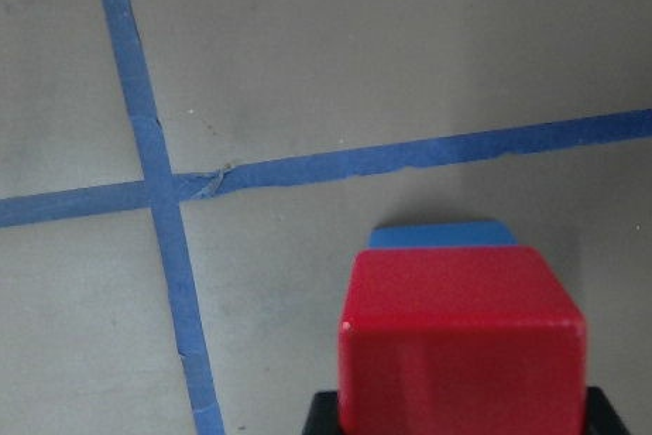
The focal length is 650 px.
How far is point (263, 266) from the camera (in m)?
0.235
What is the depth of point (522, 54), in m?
0.222
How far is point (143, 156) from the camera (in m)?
0.226
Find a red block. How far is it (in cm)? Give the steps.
Position in the image: (463, 342)
Endpoints: (340, 386), (583, 386)
Span in pixels = 583 - 340 = 243 px
True span ≈ 4.9 cm
Depth = focal length · true span / span in pixels = 650 · 4.9 / 243 = 13.1 cm
